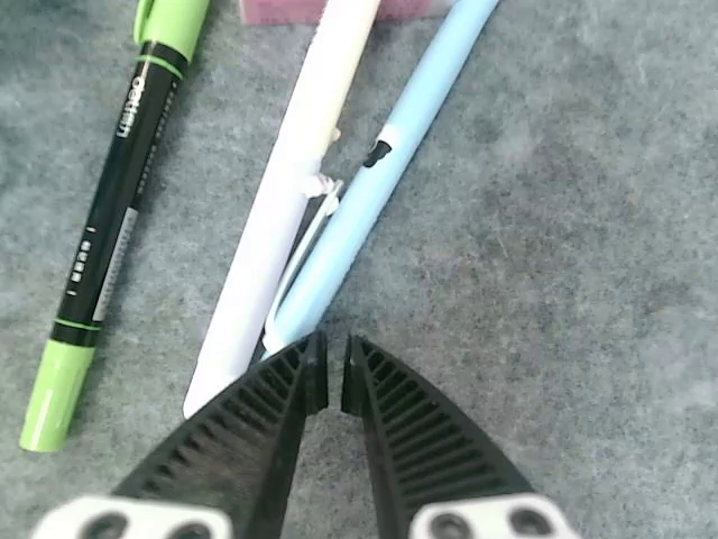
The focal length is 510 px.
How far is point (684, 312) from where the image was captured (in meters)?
0.15

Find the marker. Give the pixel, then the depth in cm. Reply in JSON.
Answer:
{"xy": [111, 225], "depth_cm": 12.0}

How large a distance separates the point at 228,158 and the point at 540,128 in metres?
0.09

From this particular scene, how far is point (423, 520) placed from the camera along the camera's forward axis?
7.0cm

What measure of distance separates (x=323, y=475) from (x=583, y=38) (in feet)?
0.47

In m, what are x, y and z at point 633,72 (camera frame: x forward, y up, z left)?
(0.151, 0.056, -0.083)

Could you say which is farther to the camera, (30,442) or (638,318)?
(638,318)

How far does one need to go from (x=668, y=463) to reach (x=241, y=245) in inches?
5.32

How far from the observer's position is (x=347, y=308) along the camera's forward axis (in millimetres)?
135

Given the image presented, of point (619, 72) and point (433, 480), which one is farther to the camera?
point (619, 72)

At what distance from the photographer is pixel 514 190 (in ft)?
0.47

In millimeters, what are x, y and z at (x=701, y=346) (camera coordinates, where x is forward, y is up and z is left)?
(150, -24, -102)

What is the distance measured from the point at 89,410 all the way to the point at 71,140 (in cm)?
6.7

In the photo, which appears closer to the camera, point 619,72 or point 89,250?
point 89,250

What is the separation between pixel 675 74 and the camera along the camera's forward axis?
0.503ft

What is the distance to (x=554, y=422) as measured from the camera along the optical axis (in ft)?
0.47

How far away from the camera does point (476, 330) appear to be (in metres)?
0.14

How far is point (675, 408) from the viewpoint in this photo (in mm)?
148

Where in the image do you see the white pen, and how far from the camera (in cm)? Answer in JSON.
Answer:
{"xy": [292, 213], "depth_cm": 12.1}
